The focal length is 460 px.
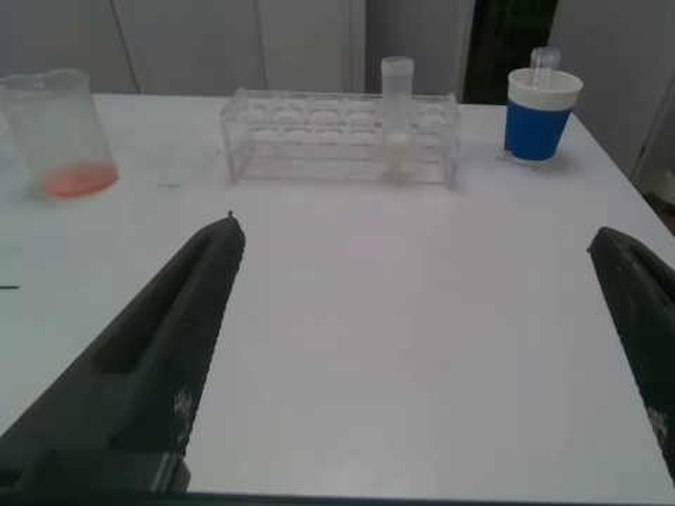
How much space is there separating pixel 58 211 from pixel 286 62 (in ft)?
3.148

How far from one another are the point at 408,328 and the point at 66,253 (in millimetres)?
301

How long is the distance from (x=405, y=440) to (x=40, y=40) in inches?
61.11

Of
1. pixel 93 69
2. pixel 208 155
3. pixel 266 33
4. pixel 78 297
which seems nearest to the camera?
pixel 78 297

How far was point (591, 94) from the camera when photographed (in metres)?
1.433

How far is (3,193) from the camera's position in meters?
0.494

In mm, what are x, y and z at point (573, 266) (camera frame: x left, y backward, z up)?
(-201, -372, -11)

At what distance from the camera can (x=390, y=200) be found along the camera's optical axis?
459mm

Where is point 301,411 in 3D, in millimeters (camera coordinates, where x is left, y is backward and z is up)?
(22, -283, -98)

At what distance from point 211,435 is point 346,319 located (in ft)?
0.388

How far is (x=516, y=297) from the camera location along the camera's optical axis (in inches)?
13.68

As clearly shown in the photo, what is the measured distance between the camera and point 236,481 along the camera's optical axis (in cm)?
25.2

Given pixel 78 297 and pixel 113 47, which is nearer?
pixel 78 297

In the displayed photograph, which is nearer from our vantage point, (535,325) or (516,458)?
(516,458)

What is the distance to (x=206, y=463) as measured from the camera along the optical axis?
0.261m

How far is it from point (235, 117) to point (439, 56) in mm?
869

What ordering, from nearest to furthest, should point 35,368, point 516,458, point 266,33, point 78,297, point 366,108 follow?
1. point 516,458
2. point 35,368
3. point 78,297
4. point 366,108
5. point 266,33

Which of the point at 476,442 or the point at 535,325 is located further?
the point at 535,325

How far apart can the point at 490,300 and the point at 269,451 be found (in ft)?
0.636

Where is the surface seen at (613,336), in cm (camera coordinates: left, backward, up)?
(-20.1, -31.2, -6.1)

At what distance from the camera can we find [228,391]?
0.975 ft

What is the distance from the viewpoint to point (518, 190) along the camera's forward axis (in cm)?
46.8

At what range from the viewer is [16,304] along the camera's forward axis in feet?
1.203
